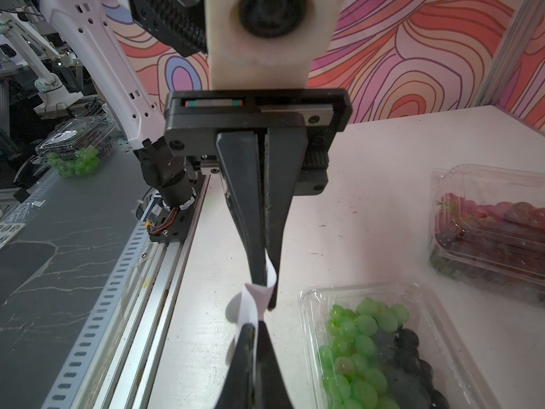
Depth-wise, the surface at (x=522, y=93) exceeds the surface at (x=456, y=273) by 0.262 m.
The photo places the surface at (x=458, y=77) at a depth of 0.636 m.
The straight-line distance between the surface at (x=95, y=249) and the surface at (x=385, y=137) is 0.672 m.
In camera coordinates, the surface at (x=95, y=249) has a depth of 0.415 m.
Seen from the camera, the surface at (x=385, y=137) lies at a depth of 0.574 m.
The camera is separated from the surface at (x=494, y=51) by 0.602 m.
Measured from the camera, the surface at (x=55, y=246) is 0.431 m away.
